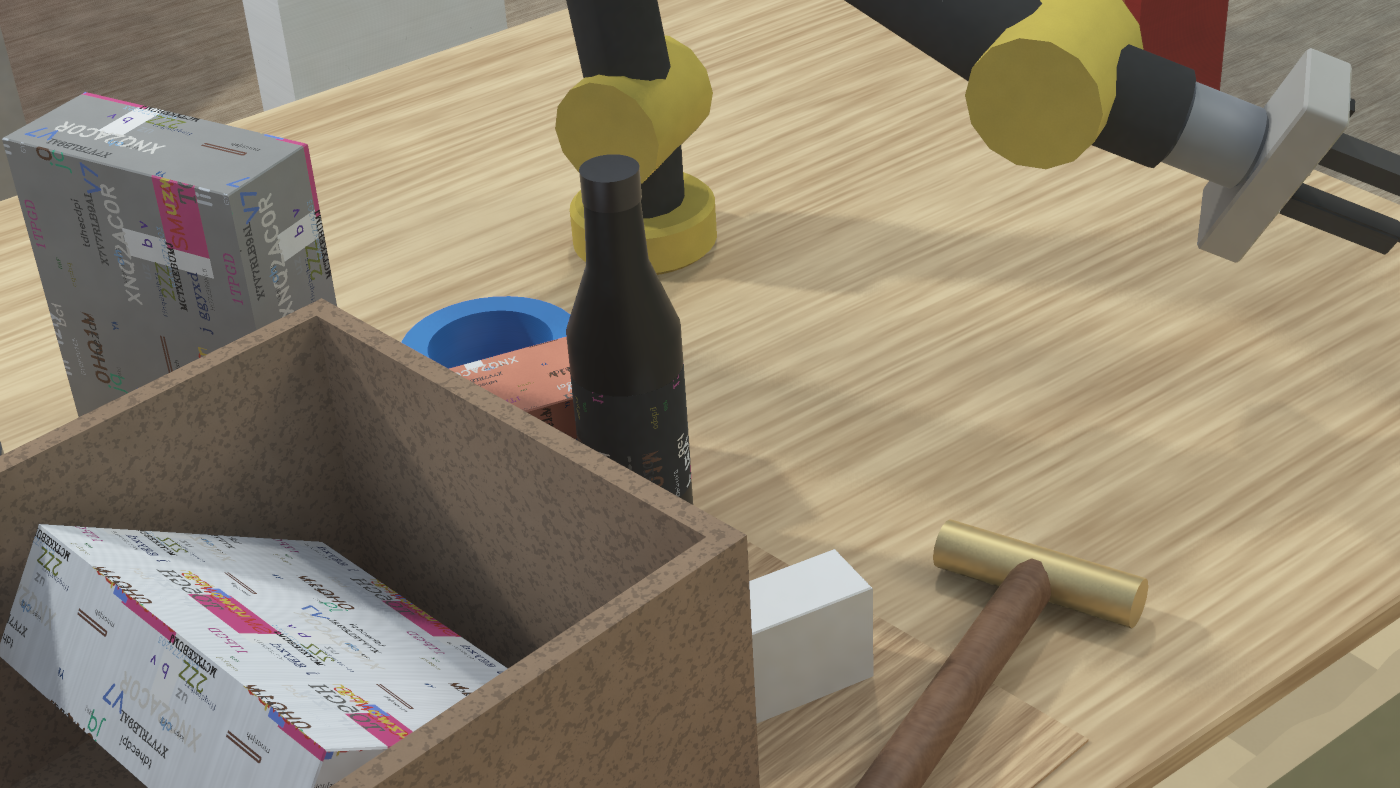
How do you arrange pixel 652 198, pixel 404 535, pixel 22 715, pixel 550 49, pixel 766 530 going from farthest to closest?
pixel 550 49
pixel 652 198
pixel 766 530
pixel 404 535
pixel 22 715

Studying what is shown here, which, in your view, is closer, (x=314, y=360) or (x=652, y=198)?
(x=314, y=360)

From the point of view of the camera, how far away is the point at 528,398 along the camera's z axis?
3.592 feet

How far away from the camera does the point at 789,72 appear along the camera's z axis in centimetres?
161.8

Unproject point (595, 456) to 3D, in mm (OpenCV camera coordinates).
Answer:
(-47, 28, 888)

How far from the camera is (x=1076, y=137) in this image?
1.08 metres

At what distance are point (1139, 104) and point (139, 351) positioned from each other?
570mm

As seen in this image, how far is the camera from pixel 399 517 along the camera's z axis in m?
1.03

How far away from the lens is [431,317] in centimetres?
123.2

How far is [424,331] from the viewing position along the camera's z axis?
1.22m

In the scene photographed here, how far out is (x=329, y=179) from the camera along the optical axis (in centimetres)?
150.4

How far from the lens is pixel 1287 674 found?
998 millimetres

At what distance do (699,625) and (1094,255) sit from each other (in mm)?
611

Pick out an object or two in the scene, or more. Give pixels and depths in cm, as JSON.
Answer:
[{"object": "bottle", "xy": [626, 337], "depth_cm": 101.1}]

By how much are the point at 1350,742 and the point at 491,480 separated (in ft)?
1.57

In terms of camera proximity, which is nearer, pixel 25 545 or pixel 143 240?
pixel 25 545

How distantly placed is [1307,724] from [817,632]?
1.396ft

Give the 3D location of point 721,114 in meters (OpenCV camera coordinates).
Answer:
(0.017, -0.219, 1.560)
